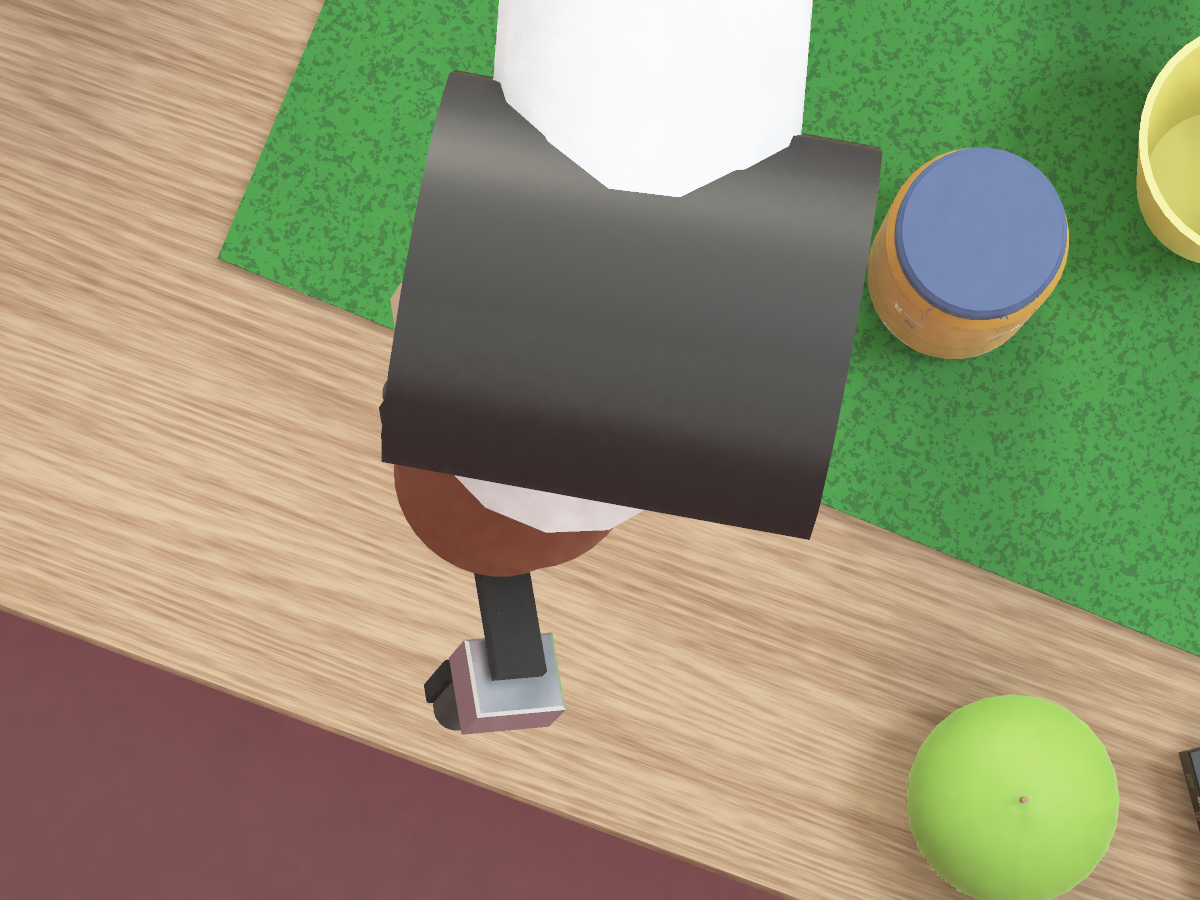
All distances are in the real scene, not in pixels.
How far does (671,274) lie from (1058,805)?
1.875 ft

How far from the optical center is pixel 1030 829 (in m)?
1.57

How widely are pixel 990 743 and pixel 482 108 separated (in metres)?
0.57

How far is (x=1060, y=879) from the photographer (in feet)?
5.18

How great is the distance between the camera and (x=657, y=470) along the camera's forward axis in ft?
3.50

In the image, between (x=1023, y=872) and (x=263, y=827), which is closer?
(x=1023, y=872)

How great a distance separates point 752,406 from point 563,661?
1.981 ft

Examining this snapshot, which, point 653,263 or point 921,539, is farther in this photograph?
point 921,539

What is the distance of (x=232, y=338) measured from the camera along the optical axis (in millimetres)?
1656

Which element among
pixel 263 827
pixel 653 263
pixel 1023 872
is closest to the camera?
pixel 653 263

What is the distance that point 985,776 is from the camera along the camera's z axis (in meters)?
1.57

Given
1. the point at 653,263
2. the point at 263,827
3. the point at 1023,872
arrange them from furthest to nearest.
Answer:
the point at 263,827, the point at 1023,872, the point at 653,263

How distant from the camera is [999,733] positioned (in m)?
1.58

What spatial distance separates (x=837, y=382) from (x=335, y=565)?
62.6 cm

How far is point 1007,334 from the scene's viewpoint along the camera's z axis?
1.60 metres

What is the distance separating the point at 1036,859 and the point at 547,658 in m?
0.40

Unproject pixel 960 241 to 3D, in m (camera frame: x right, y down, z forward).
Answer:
(0.132, -0.076, 1.527)

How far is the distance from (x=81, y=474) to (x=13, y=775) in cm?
94.7

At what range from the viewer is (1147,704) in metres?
1.65

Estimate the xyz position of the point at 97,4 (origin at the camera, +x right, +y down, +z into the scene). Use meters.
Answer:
(-0.200, -0.177, 1.667)

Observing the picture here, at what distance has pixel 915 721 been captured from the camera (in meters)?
1.64

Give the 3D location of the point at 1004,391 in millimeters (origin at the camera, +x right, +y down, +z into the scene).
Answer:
(160, -23, 1652)
